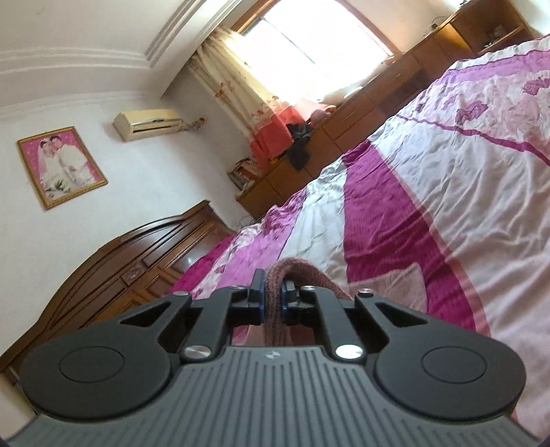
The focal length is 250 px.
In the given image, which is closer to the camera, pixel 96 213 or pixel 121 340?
pixel 121 340

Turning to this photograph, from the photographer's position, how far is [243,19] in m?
2.360

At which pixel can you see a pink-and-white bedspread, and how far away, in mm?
(430,179), 447 mm

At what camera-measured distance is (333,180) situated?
1197mm

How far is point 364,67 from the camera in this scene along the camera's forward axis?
7.358ft

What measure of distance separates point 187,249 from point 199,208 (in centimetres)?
51.3

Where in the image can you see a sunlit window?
(320, 45)

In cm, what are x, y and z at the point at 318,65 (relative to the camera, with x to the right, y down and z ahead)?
(47.4, -162.1, 241.9)

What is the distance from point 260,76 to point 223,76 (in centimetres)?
43.0

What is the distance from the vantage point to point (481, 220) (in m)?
0.254

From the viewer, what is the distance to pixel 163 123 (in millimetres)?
2355

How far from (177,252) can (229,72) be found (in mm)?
1994

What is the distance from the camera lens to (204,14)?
2035mm

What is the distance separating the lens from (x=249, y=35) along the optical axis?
249.2cm

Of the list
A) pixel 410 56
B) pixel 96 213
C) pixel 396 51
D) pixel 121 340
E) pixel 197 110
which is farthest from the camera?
pixel 197 110

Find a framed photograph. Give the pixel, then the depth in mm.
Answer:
(61, 166), 1327 mm

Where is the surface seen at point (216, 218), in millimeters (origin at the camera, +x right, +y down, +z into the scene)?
(-517, 32, 2240)

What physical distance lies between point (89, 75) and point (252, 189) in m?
2.035

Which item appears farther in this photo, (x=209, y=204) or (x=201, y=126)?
(x=201, y=126)

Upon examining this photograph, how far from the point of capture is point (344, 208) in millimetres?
724
